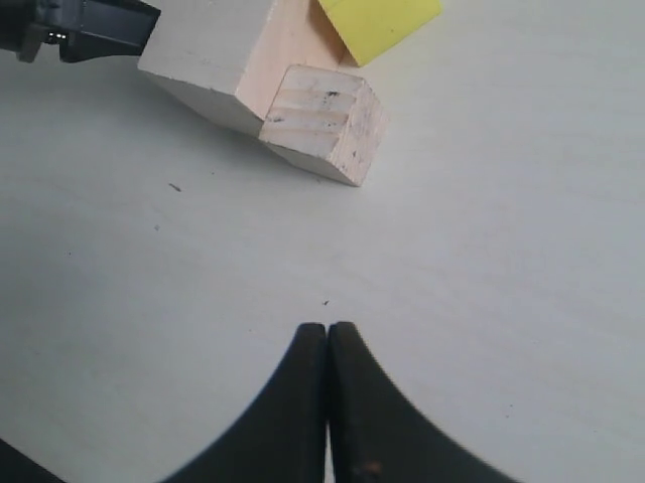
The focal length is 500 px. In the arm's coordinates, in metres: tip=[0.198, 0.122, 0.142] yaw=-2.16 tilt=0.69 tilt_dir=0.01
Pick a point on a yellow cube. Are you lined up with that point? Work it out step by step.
Yellow cube: at (370, 25)
Where the gripper would land if lowered vertically: (447, 340)
Offset right in the picture ~ -0.036 m
Offset up in the picture ~ 0.185 m
Picture right, in the arm's axes = (cos(yaw), sin(yaw)) = (cos(-2.16), sin(-2.16)) = (-0.556, -0.831)
Picture up, in the arm's axes = (-sin(yaw), cos(yaw)) = (0.831, -0.556)
Move = offset right * picture right + offset up * picture up = -0.036 * (-0.556, -0.831) + 0.185 * (0.831, -0.556) = (0.174, -0.073) m
Goal = tip + move = (0.198, 0.122) + (0.174, -0.073) = (0.372, 0.049) m
Length of the move = sqrt(0.174**2 + (-0.073)**2) = 0.189 m
Lined up (within 0.02 m)? 0.189 >= 0.02, so no
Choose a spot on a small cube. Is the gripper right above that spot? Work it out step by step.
Small cube: at (326, 123)
Where the gripper would land if lowered vertically: (447, 340)
Offset right in the picture ~ -0.052 m
Offset up in the picture ~ 0.114 m
Picture right, in the arm's axes = (cos(yaw), sin(yaw)) = (cos(-2.16), sin(-2.16)) = (-0.556, -0.831)
Picture up, in the arm's axes = (-sin(yaw), cos(yaw)) = (0.831, -0.556)
Move = offset right * picture right + offset up * picture up = -0.052 * (-0.556, -0.831) + 0.114 * (0.831, -0.556) = (0.124, -0.020) m
Goal = tip + move = (0.198, 0.122) + (0.124, -0.020) = (0.322, 0.102) m
Length of the move = sqrt(0.124**2 + (-0.020)**2) = 0.126 m
Lined up (within 0.02 m)? 0.126 >= 0.02, so no
